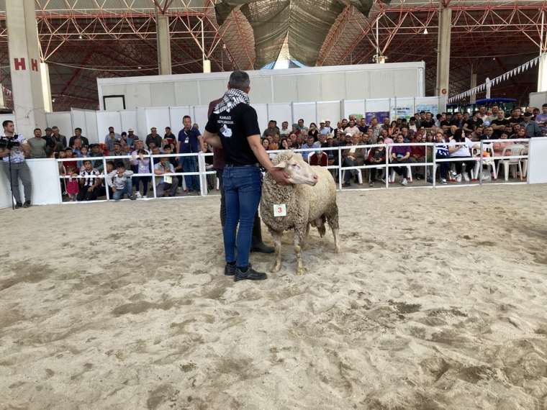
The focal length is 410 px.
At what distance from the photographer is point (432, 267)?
4039 millimetres

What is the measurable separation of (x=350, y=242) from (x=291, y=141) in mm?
5869

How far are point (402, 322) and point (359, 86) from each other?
13715 mm

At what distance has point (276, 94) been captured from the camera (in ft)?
50.1

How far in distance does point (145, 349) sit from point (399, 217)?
4682mm

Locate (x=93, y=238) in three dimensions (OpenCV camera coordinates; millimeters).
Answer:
(-2516, 467, 5730)

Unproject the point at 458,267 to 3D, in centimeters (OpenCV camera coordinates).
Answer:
(181, 61, 401)

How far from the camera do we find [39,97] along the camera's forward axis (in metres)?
12.4

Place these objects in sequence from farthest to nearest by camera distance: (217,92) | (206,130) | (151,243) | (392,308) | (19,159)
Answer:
(217,92), (19,159), (151,243), (206,130), (392,308)

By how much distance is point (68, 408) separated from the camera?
2.13 m

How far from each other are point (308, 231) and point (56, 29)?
75.7ft

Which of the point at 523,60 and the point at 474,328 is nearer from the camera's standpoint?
the point at 474,328

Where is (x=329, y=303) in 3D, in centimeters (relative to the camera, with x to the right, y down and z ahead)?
(45, 79, 329)

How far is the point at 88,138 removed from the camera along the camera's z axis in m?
13.9

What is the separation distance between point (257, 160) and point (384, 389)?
2.19 metres

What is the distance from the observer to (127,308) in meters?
3.34

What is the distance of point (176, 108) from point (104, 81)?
3657 mm

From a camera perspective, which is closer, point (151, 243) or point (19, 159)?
point (151, 243)

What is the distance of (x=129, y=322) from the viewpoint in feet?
10.1

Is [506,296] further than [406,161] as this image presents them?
No

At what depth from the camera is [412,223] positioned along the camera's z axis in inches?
234

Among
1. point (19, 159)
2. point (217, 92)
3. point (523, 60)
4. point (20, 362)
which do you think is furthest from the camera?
point (523, 60)

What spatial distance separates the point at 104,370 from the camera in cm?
245
